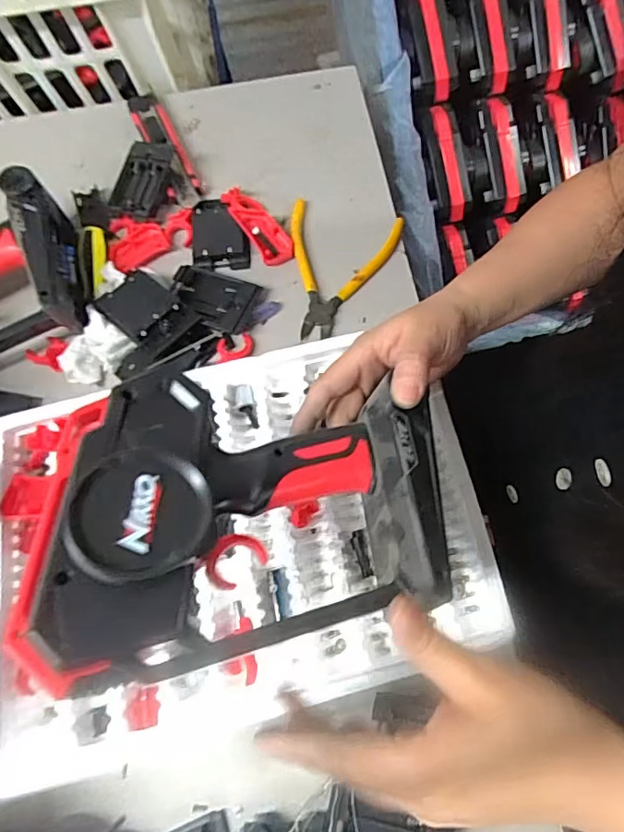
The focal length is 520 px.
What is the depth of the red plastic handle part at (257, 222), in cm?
49.8
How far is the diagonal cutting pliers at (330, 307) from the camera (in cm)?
48.5
